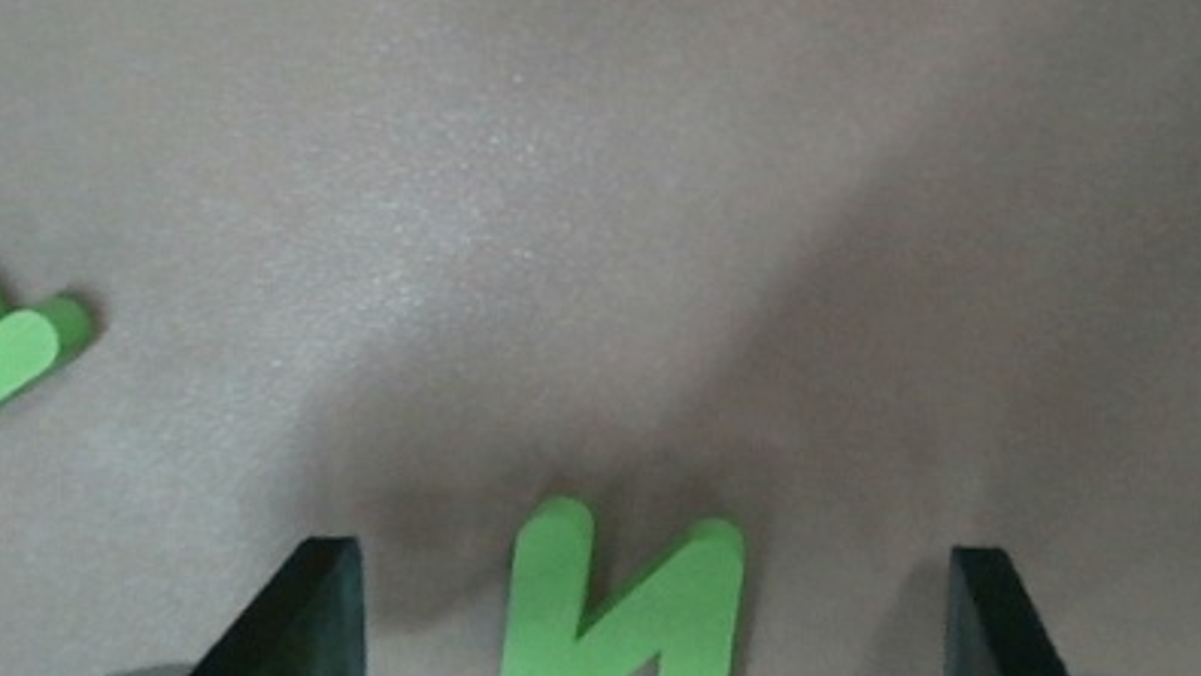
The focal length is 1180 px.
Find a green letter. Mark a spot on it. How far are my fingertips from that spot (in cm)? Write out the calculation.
Where the fingertips would meet: pixel (654, 618), depth ≈ 16.4 cm
Green letter: pixel (674, 613), depth ≈ 15.2 cm
Forward = object depth − fingertip depth = 15.2 − 16.4 = -1.2 cm
Right of the fingertips ≈ 0.3 cm
Down from the fingertips ≈ -0.5 cm
Straight-line distance = √(forward² + right² + down²) = √((-1.2)² + 0.3² + (-0.5)²) = 1.3 cm
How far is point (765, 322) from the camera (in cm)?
15.6
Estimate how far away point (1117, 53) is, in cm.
15.1
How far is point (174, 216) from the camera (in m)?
0.156
